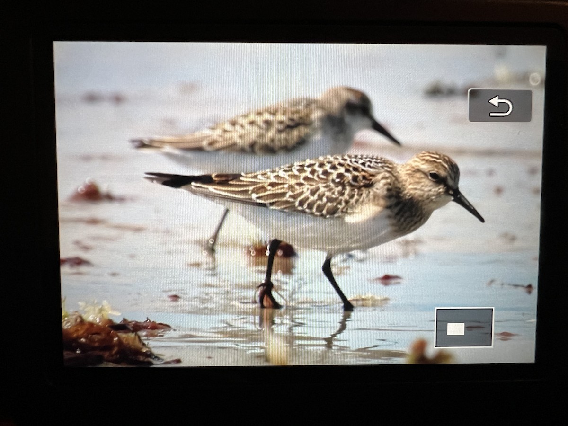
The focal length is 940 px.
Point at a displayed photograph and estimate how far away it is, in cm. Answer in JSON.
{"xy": [298, 201], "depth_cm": 12.4}
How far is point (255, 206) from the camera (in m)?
0.124
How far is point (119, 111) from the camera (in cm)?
12.2
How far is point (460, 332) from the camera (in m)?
0.125
